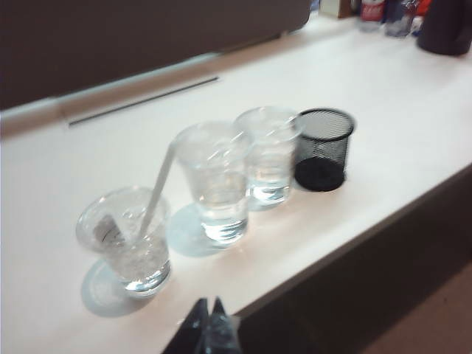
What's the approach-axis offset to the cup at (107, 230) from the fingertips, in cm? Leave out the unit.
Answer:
22.4
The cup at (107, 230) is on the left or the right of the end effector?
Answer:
left
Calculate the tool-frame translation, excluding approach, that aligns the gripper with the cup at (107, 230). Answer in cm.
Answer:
13.9 to the left / 14.6 down
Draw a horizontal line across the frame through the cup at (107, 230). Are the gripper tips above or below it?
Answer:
below
